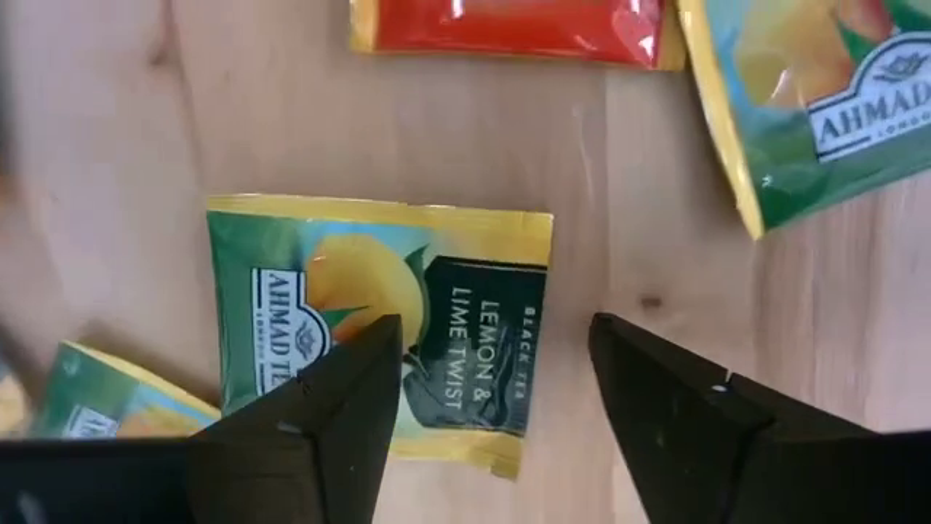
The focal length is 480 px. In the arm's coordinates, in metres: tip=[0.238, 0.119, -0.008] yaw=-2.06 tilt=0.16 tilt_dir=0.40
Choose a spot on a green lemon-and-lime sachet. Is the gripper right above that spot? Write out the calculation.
Green lemon-and-lime sachet: at (435, 291)
Spot straight below the gripper: (509, 341)
Gap right in the picture ≈ -0.017 m
Gap up in the picture ≈ 0.013 m
Picture right, in the arm's axes = (cos(yaw), sin(yaw)) = (cos(-2.06), sin(-2.06)) = (-0.470, -0.883)
Picture up, in the arm's axes = (-sin(yaw), cos(yaw)) = (0.883, -0.470)
Move = gap right × picture right + gap up × picture up = -0.017 × (-0.470, -0.883) + 0.013 × (0.883, -0.470) = (0.019, 0.009) m
Target = tip + move = (0.238, 0.119) + (0.019, 0.009) = (0.257, 0.128) m
Length of the move = √(0.019² + 0.009²) = 0.021 m
Lined up (within 0.02 m)? 0.021 ≥ 0.02, so no
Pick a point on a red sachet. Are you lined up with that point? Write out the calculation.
Red sachet: at (508, 26)
Spot straight below the gripper: (509, 341)
Gap right in the picture ≈ -0.002 m
Gap up in the picture ≈ 0.066 m
Picture right, in the arm's axes = (cos(yaw), sin(yaw)) = (cos(-2.06), sin(-2.06)) = (-0.470, -0.883)
Picture up, in the arm's axes = (-sin(yaw), cos(yaw)) = (0.883, -0.470)
Move = gap right × picture right + gap up × picture up = -0.002 × (-0.470, -0.883) + 0.066 × (0.883, -0.470) = (0.059, -0.029) m
Target = tip + move = (0.238, 0.119) + (0.059, -0.029) = (0.297, 0.090) m
Length of the move = √(0.059² + (-0.029)²) = 0.066 m
Lined up (within 0.02 m)? 0.066 ≥ 0.02, so no
